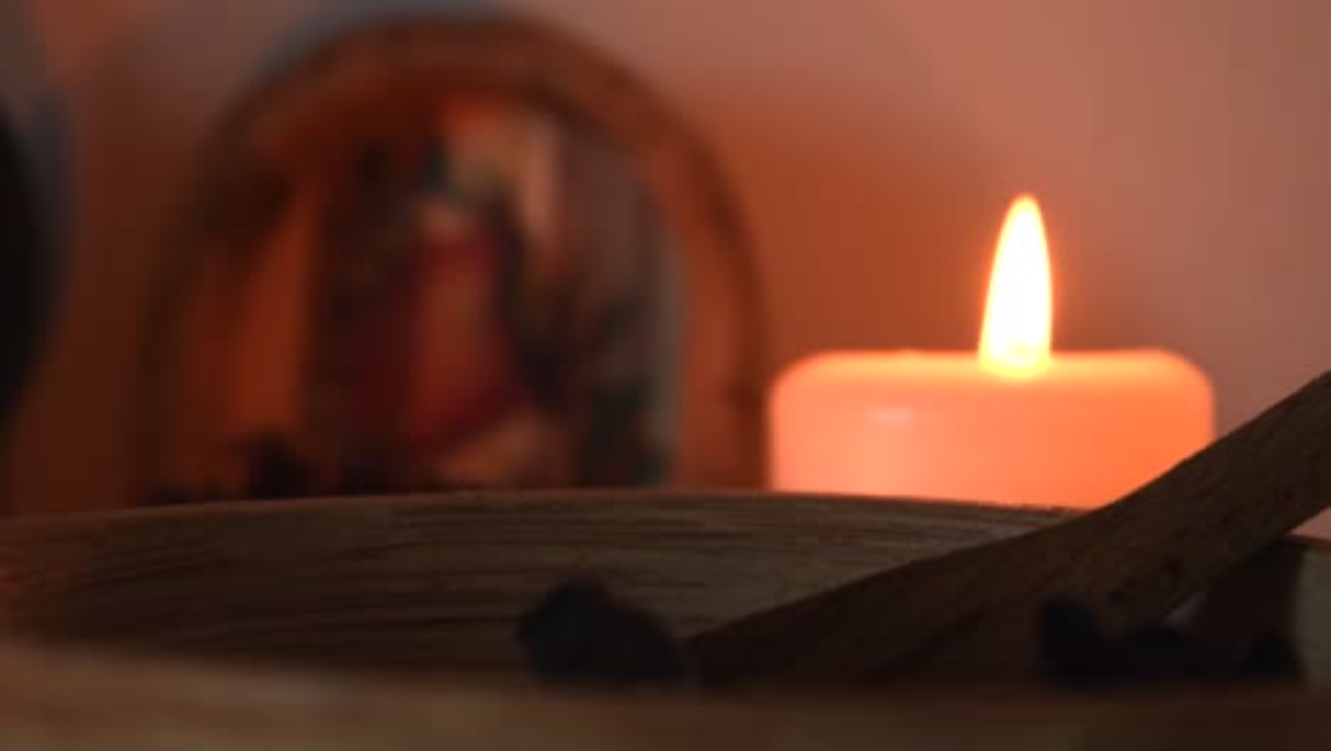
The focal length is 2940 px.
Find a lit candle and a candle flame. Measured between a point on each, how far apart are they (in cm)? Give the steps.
Lit candle: at (993, 408), depth ≈ 41.3 cm
Candle flame: at (1019, 297), depth ≈ 44.5 cm
Gap in the image plane ≈ 1.8 cm
Depth gap = 44.5 - 41.3 = 3.2 cm
Distance = √(gap in the image plane² + depth gap²) = √(1.8² + 3.2²) = 3.7 cm
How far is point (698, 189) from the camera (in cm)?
56.9
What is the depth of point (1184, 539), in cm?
30.4
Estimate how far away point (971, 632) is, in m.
0.306
